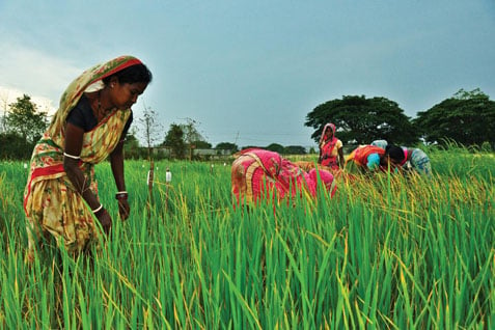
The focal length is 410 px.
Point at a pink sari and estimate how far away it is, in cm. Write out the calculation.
Position in the image: (273, 177)
Edge pixels: (231, 174), (331, 184)
Size in pixels = sqrt((331 - 231)^2 + (184 - 174)^2) = 100 px
Physical size ≈ 113.8 cm
Depth = focal length * physical size / size in pixels = 410 * 113.8 / 100 = 466.6 cm
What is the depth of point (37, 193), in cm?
319.6
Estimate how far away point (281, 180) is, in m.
4.879
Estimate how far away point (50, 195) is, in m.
3.227
